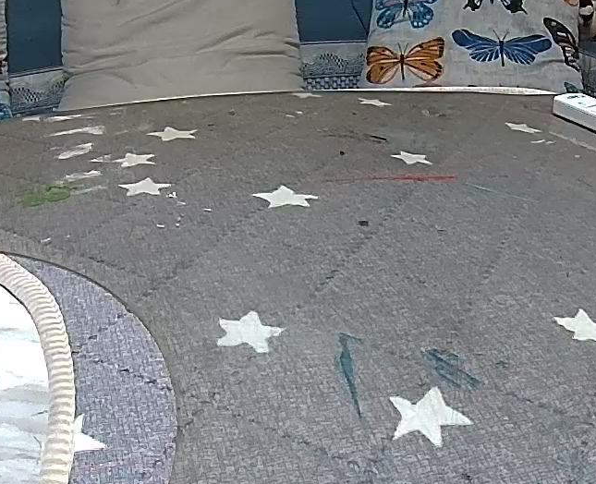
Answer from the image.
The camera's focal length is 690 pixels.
Prompt: I want to know how far the point at x=189, y=267 is from the camera. Report lengths in cm. A rough figure will do.
Response: 28 cm

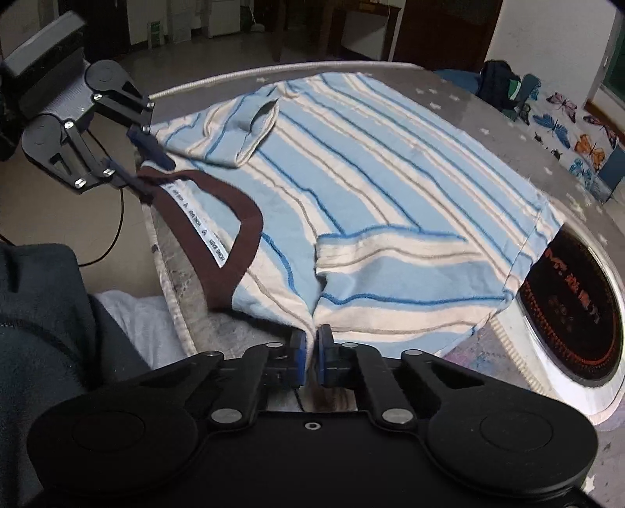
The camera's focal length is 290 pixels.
Prompt: I want to know how far the point at x=251, y=275 is from the camera. Report lengths in cm. A rough figure will do.
Response: 19 cm

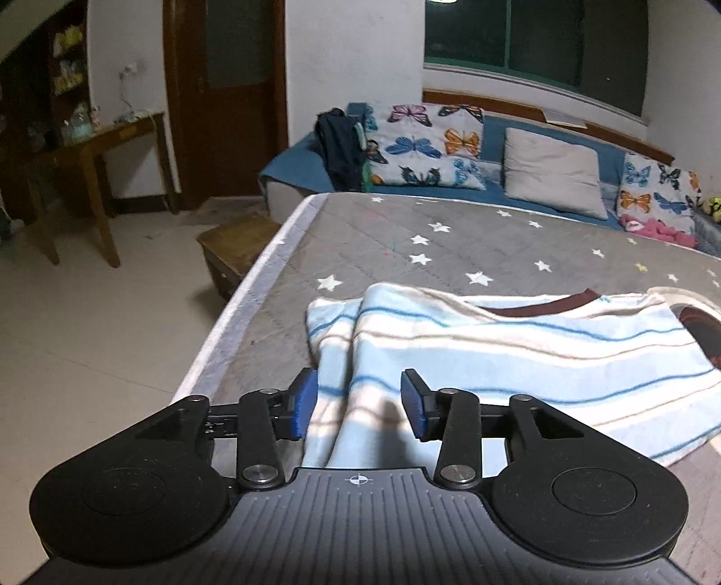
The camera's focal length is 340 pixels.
Prompt: I want to know how far the point at x=576, y=307 is from the camera. Report lengths in cm. A rough figure will do.
Response: 28 cm

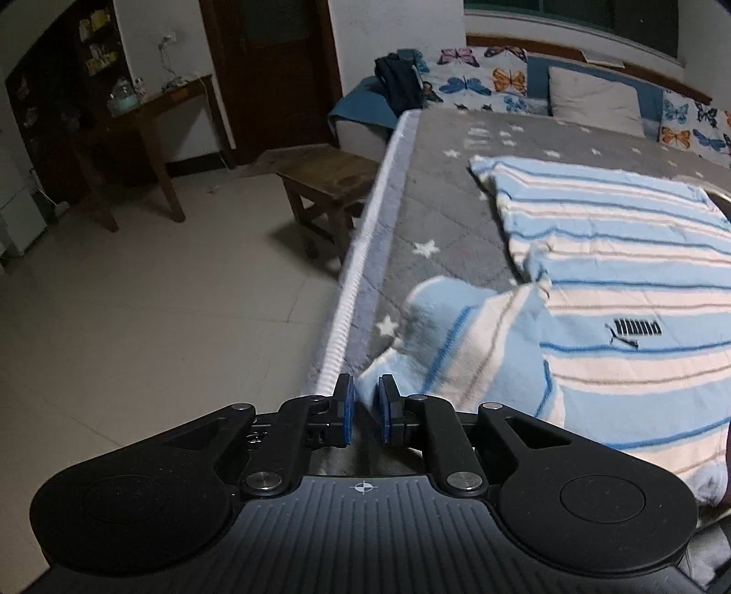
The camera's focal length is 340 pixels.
Prompt: I want to know how far the point at x=246, y=29 is from the camera. Report lengths in cm. A rough figure will do.
Response: 177 cm

